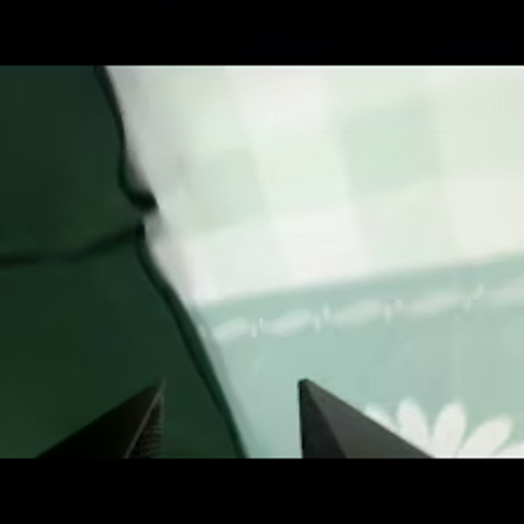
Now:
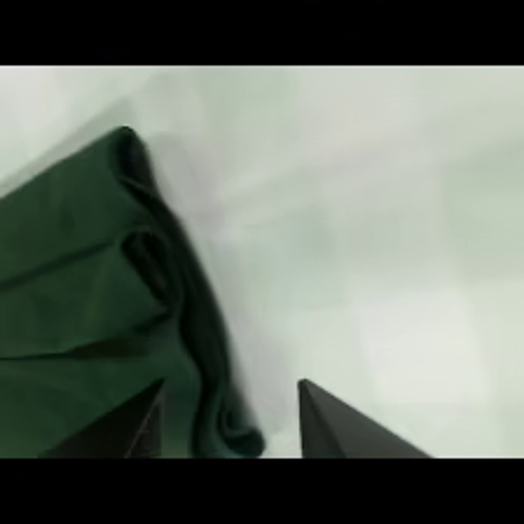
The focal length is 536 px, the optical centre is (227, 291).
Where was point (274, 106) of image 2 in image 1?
out of view
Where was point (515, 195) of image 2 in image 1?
out of view
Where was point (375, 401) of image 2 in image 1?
[244, 139]
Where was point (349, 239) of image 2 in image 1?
out of view
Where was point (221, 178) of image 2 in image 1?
out of view
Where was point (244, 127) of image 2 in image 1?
out of view
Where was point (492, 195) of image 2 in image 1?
out of view
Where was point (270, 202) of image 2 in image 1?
out of view
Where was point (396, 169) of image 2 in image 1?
out of view
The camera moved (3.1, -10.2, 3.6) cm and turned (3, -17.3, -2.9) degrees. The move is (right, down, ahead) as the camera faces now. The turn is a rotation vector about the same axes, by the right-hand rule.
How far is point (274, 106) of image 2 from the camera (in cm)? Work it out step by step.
Match in image 1: out of view, so can't triangulate
Depth ≈ 19.6 cm
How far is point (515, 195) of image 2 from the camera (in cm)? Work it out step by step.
Match in image 1: out of view, so can't triangulate
Depth ≈ 16.0 cm
